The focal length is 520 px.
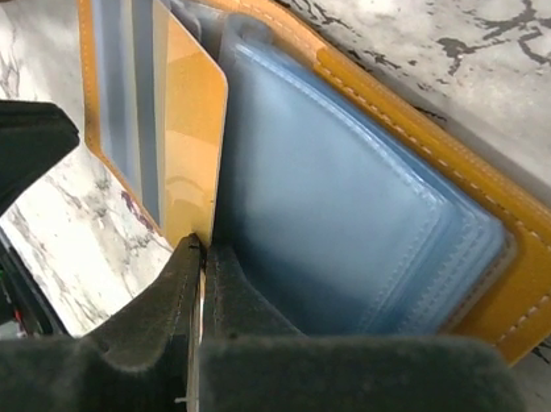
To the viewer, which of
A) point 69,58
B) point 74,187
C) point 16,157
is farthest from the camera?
point 74,187

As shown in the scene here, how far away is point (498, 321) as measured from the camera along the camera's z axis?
0.285 feet

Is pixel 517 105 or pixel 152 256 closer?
pixel 517 105

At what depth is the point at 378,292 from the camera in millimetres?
98

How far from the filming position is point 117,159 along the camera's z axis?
0.613ft

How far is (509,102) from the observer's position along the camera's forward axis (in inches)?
3.12

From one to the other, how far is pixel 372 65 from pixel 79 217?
218 millimetres

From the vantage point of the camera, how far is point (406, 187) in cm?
8.4

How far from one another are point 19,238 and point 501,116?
17.65 inches

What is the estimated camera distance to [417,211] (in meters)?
0.09

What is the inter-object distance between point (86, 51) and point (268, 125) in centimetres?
10.0

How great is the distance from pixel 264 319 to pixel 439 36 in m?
0.05

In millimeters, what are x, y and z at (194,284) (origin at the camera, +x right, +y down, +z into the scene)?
(-17, 17, 109)

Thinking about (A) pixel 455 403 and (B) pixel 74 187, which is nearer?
(A) pixel 455 403

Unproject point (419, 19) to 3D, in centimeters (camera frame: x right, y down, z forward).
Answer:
(2.3, -3.1, 8.5)

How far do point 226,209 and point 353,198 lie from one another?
0.150 ft

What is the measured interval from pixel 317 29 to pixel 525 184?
4.8 cm

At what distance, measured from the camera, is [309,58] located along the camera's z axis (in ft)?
0.32

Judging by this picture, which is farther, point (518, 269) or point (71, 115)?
point (71, 115)

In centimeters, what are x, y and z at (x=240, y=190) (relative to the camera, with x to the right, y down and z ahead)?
(-0.8, -0.4, 12.2)

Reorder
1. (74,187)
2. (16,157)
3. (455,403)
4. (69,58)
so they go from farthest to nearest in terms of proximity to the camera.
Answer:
(74,187) → (69,58) → (16,157) → (455,403)

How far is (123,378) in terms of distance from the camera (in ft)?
0.13

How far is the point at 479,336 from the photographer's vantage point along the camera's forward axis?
3.57 inches
